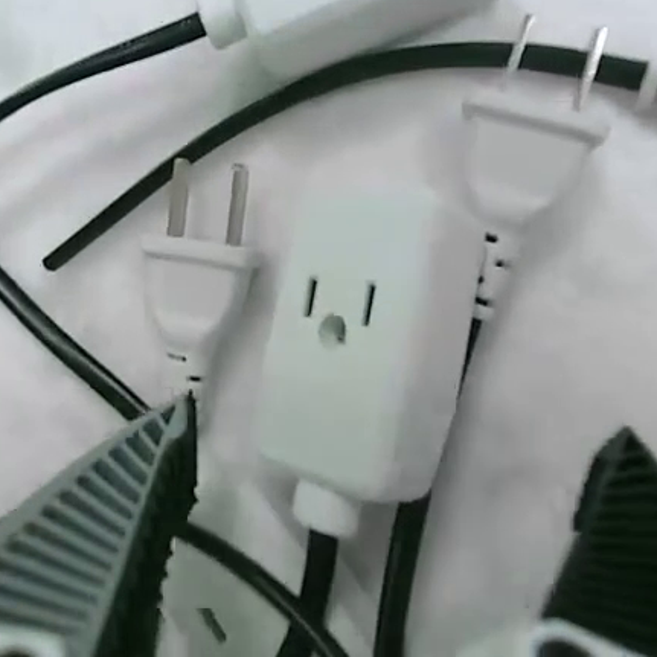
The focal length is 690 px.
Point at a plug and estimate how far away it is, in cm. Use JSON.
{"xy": [198, 276], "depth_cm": 13.4}
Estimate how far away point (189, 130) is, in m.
0.147
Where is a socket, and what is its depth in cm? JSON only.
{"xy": [351, 337], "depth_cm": 11.1}
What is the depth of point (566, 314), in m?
0.124
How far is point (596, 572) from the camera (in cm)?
9.1
